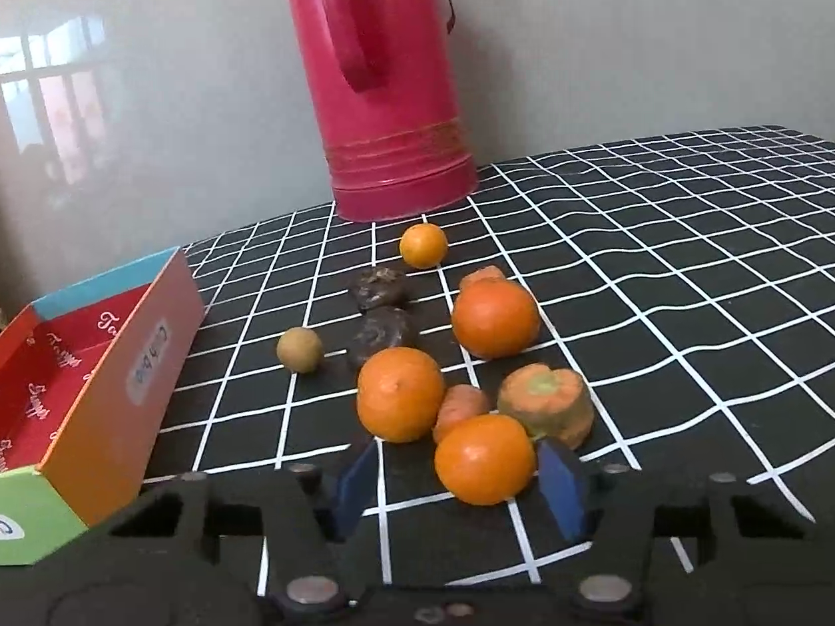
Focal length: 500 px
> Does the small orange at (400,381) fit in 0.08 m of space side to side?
yes
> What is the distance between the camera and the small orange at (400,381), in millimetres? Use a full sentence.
Seen from the camera, the small orange at (400,381) lies at a depth of 186 mm.
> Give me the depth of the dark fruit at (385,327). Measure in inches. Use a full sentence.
Along the camera's viewing axis, the dark fruit at (385,327) is 9.4 in out.
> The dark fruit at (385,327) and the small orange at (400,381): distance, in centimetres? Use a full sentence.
The distance from the dark fruit at (385,327) to the small orange at (400,381) is 5.8 cm.
